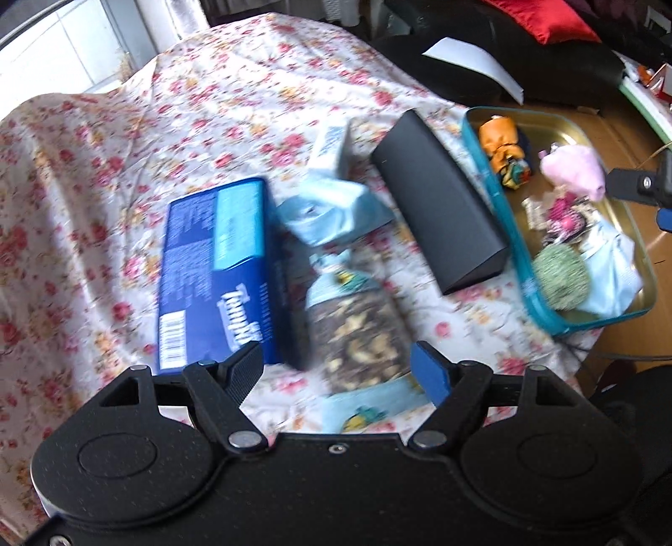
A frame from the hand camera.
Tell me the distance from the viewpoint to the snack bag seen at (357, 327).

approx. 0.195 metres

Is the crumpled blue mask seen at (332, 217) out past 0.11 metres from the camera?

yes

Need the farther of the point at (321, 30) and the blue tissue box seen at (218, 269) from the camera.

the point at (321, 30)

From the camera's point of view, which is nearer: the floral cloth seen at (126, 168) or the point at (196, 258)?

the point at (196, 258)

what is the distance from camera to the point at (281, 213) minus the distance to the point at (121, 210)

approx. -0.054 metres

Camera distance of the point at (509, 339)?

approx. 0.222 metres

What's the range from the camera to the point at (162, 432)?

approx. 0.056 metres

